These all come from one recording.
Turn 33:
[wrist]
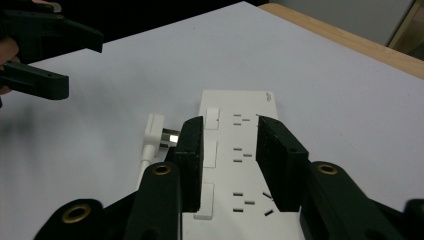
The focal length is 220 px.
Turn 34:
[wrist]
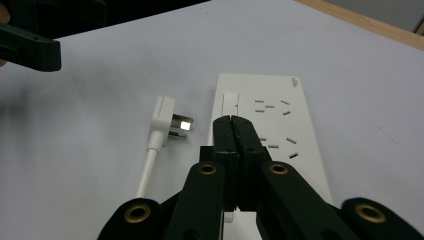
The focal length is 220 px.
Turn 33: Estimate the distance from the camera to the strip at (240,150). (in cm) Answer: about 20 cm
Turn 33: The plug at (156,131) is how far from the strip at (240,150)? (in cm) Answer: about 8 cm
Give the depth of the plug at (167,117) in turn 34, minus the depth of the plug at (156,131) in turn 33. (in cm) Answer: -3 cm
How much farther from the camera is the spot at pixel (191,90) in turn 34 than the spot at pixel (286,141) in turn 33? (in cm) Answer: 17 cm
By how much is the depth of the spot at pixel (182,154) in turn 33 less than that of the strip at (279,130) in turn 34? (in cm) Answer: 10 cm
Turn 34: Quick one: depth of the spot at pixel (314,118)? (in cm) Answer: about 22 cm
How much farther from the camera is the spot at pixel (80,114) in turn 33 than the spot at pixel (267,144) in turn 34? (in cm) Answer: 11 cm
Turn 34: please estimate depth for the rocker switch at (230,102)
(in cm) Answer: about 20 cm
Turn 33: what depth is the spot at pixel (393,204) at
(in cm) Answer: about 19 cm
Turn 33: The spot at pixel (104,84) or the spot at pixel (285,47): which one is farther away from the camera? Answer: the spot at pixel (285,47)
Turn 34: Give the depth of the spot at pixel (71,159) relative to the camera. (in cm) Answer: about 19 cm
